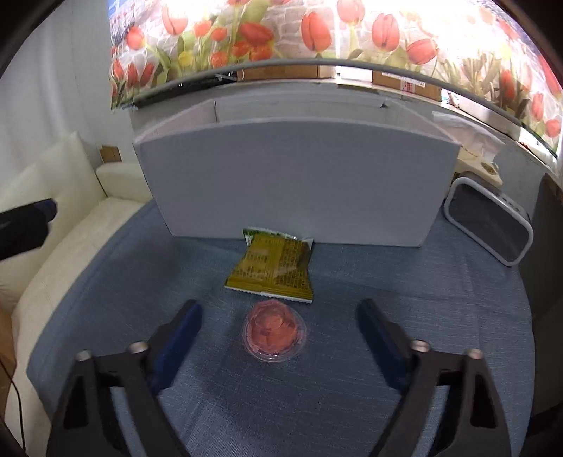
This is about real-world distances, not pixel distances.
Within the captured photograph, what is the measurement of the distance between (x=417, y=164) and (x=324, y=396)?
0.182 m

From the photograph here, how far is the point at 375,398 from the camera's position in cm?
10.8

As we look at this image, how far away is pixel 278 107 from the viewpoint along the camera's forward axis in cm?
29.0

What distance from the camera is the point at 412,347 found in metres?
0.063

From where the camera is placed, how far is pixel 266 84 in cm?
41.8

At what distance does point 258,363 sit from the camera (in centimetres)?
13.6

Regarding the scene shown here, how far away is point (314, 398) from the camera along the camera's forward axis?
11.5 cm

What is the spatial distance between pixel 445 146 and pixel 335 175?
9.7 cm

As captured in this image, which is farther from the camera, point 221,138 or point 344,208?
point 344,208

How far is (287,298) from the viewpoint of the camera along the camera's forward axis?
0.546 feet

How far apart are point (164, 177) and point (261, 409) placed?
0.205 metres

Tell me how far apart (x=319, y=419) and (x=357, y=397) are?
0.097ft

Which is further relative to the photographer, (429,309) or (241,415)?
(429,309)

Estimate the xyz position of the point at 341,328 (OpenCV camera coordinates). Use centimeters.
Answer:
(4.8, 6.5, 14.9)

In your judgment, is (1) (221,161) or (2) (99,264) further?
(2) (99,264)

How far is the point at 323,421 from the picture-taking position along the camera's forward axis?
0.102 metres

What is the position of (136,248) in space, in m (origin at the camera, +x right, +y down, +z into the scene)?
(-0.173, 0.007, 0.225)
